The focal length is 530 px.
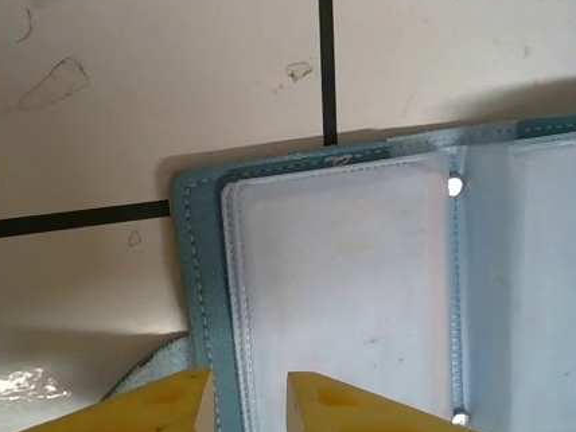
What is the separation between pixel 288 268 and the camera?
0.436 ft

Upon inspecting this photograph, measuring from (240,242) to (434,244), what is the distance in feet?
0.178

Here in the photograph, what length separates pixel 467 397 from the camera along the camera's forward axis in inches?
6.50

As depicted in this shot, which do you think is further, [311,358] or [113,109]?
[311,358]

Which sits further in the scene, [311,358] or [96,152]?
[311,358]

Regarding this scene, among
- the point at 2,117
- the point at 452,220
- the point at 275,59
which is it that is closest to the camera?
the point at 2,117

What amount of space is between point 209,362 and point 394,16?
0.327ft

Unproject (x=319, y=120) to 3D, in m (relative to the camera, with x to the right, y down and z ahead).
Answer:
(0.008, -0.024, 0.136)

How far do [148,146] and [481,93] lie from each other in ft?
0.311

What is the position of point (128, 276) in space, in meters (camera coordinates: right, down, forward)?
(-0.038, 0.014, 0.123)

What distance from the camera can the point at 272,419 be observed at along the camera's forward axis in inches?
5.43

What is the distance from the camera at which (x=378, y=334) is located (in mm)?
144

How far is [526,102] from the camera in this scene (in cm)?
16.1

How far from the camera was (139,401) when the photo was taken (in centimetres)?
7.6

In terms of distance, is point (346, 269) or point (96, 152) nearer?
point (96, 152)

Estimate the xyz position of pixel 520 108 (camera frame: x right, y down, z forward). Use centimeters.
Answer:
(6.8, -3.2, 16.1)

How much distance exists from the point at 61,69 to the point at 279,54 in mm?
51

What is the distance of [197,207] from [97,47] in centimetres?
4.2

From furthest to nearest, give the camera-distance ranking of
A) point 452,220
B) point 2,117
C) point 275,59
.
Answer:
point 452,220 > point 275,59 > point 2,117

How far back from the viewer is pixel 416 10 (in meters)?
0.141

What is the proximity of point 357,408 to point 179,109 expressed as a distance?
7.6 cm

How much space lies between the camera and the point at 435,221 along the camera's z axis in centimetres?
14.5

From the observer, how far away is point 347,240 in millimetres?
137
